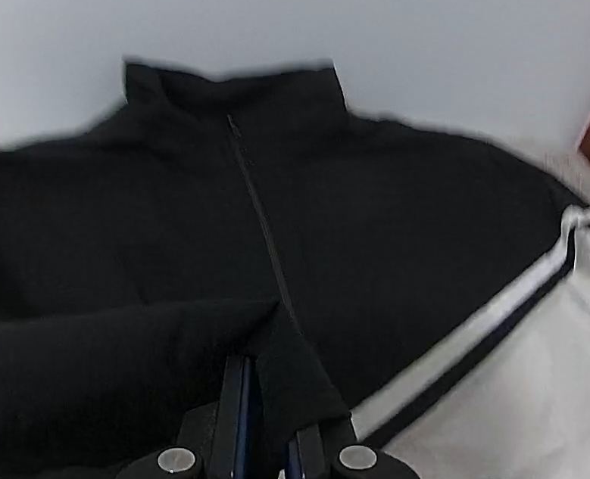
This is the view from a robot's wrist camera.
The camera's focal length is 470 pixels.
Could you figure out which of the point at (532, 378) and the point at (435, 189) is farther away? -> point at (435, 189)
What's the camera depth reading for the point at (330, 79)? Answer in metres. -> 0.442
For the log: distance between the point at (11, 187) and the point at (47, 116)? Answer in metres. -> 0.122
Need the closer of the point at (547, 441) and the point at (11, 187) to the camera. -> point at (547, 441)
